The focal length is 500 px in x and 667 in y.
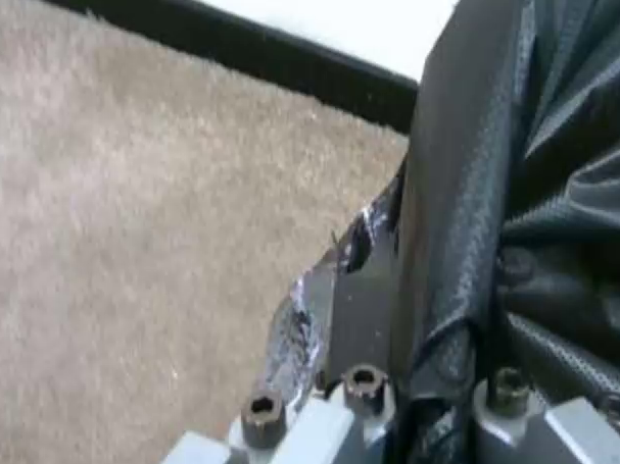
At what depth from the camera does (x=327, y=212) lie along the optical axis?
0.52 meters

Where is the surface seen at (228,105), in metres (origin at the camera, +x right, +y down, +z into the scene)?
(-0.089, -0.105, 0.572)

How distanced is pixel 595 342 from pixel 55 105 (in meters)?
0.56

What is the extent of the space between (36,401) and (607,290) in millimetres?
434

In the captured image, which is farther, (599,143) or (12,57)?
(12,57)

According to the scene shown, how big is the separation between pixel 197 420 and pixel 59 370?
4.82 inches

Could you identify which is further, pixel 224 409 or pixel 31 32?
pixel 31 32

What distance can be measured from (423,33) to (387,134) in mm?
97

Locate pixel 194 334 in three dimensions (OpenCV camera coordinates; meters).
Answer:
(-0.100, 0.068, 0.446)

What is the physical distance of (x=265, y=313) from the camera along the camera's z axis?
0.46m

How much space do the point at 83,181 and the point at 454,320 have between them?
486 mm

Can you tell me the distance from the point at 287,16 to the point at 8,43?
1.005ft

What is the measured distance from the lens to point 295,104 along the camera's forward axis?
23.07 inches

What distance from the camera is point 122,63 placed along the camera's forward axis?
587 millimetres

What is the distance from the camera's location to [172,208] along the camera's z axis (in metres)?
0.50

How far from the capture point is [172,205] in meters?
0.51

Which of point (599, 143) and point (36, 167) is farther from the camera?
point (36, 167)

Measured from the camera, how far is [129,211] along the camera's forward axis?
49.9 cm

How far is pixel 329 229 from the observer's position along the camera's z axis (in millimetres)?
513

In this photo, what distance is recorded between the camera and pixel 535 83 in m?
0.12

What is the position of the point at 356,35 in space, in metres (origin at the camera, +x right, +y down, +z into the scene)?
(0.052, -0.160, 0.547)

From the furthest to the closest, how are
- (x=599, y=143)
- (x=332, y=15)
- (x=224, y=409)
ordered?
(x=332, y=15) → (x=224, y=409) → (x=599, y=143)

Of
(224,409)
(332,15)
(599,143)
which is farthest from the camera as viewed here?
(332,15)
